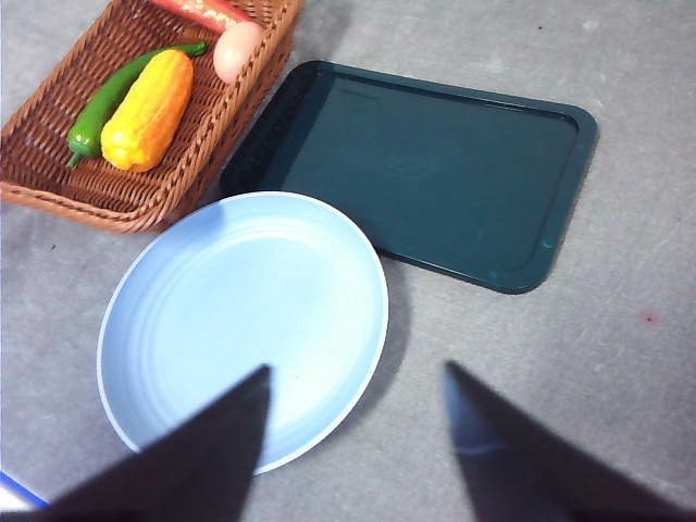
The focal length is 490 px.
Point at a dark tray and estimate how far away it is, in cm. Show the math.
Pixel: (419, 168)
Opposite edges: (263, 111), (573, 211)
Span in the image = √((573 − 263)² + (211 − 111)²) = 326 px
True span ≈ 26.2 cm
Distance = focal length × true span ÷ span in the image = 490 × 26.2 ÷ 326 = 39.4 cm
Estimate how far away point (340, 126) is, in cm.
40.9
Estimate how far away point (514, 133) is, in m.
0.371
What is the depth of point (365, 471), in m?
0.284
